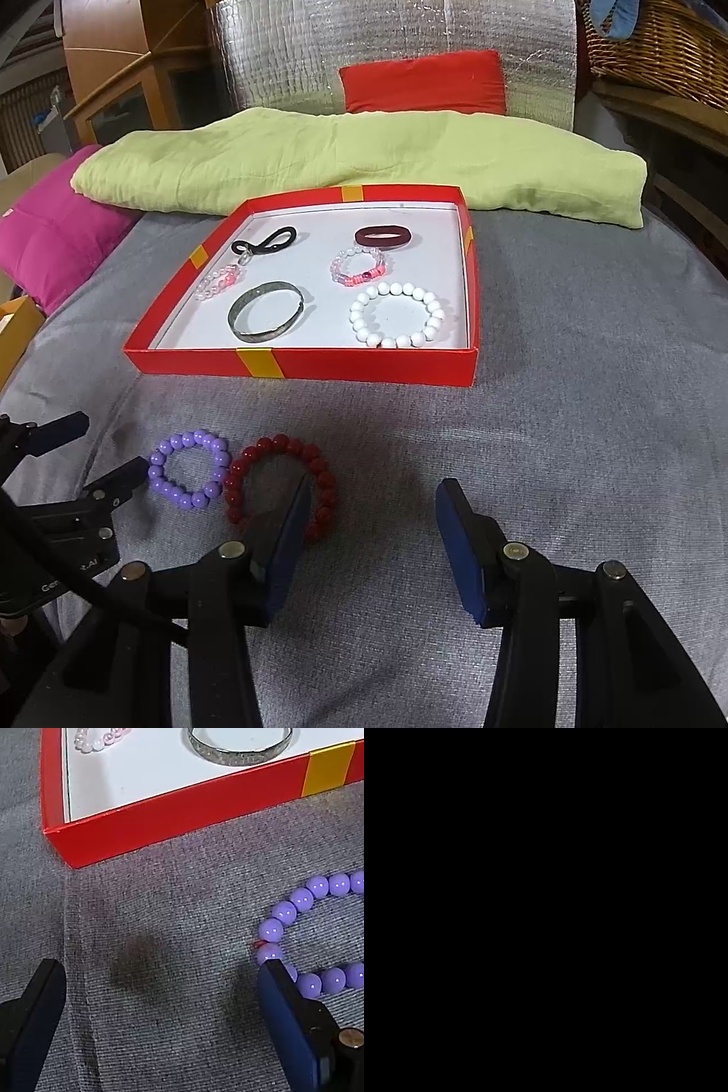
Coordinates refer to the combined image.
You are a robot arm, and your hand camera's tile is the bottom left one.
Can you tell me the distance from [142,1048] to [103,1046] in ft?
0.048

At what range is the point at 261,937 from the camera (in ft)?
0.449

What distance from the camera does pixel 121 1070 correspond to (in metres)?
0.126

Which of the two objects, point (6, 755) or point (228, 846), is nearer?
point (228, 846)

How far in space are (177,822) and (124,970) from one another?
70 mm

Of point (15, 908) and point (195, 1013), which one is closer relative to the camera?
point (195, 1013)

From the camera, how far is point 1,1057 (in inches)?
2.79

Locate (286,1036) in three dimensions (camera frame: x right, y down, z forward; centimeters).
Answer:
(2.8, 3.4, 9.3)

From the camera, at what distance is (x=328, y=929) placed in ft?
0.450

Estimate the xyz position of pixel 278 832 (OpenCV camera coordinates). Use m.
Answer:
(0.045, -0.035, 0.163)

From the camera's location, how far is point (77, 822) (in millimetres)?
150

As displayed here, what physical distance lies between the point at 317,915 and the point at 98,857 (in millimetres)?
103

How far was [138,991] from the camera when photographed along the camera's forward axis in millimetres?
139

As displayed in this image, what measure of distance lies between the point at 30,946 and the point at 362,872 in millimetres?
145

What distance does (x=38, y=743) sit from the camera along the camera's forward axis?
242 millimetres

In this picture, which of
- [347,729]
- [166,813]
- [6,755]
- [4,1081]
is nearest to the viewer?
[4,1081]

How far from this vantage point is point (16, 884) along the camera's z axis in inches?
6.96

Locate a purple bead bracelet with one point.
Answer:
[336, 931]
